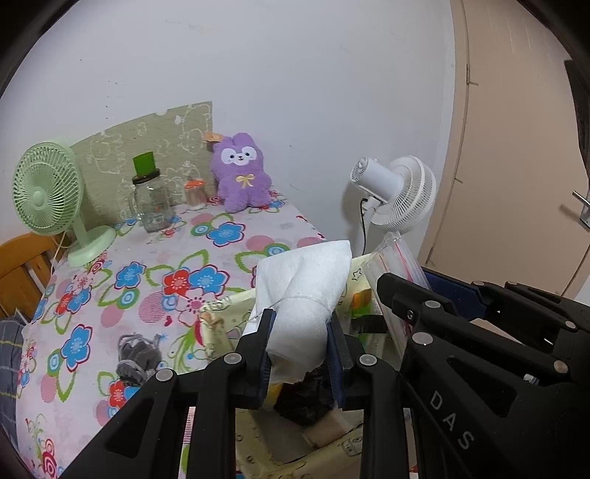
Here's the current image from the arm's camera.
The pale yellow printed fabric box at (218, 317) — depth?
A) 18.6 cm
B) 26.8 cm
A) 18.6 cm
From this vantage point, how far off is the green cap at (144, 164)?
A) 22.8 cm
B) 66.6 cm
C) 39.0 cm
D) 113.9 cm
C) 39.0 cm
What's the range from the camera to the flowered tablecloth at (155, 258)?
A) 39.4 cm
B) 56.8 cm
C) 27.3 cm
A) 39.4 cm
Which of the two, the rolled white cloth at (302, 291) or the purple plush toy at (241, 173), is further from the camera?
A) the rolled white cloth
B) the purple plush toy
B) the purple plush toy
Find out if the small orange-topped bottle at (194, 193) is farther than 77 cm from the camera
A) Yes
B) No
B) No
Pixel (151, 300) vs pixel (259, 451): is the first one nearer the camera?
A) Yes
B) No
B) No
